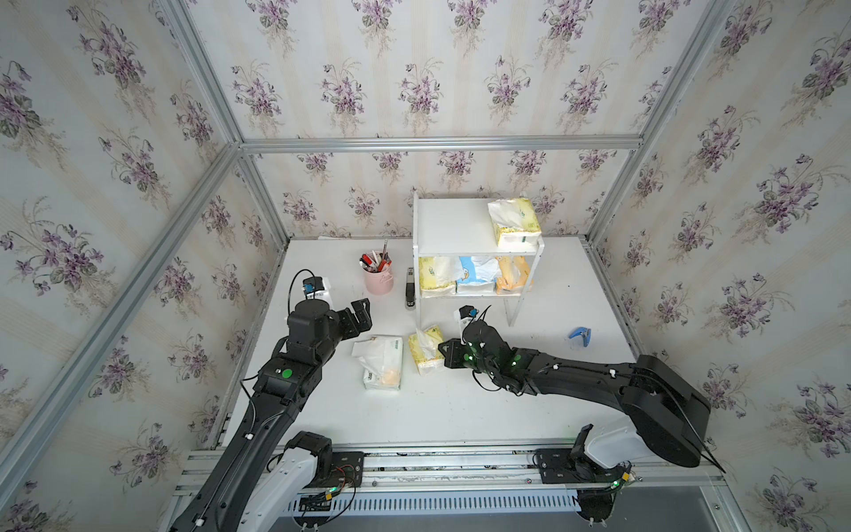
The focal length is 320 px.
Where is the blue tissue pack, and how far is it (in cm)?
(470, 283), 83.5 cm
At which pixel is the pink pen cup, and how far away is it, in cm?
(378, 283), 100.9 cm
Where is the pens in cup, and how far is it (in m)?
(374, 263), 1.023 m
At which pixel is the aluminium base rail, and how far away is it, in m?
(411, 480), 0.734 m
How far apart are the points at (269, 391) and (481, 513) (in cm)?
52.7
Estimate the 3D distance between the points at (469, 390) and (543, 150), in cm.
75.8
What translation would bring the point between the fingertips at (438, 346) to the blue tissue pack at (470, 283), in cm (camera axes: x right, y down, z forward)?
8.3, -16.5, -1.2
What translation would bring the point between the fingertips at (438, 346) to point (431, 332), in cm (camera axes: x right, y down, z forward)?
-1.8, -2.9, 3.7
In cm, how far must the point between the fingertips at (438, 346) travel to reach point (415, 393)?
14.1
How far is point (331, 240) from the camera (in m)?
1.24
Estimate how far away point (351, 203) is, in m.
1.15
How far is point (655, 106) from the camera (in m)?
0.90
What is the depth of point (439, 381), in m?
0.88
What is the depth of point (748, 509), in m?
0.69
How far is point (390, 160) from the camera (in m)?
1.03
